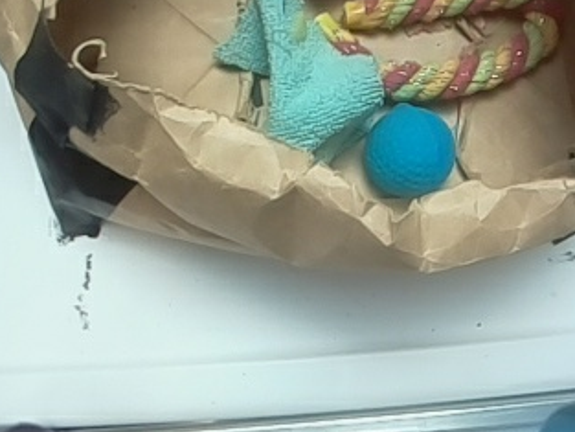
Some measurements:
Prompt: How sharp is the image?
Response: Slightly soft and grainy

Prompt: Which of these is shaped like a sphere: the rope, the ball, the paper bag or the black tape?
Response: Ball

Prompt: For this image, determine the depth of the surface at column 485, row 151. I need it in meters. Return JSON.
Response: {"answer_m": 0.294}

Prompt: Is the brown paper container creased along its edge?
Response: Yes, its edge is visibly crumpled and creased.

Prompt: Looking at this photo, what's the depth of the surface at column 485, row 67? I need it in meters. Return JSON.
Response: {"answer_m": 0.286}

Prompt: Which is nearer in depth, the surface at column 32, row 37 or the blue cloth located at column 305, row 76? Return JSON.
Response: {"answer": "surface at column 32, row 37"}

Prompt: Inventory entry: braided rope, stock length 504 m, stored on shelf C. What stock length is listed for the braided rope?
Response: 504 m

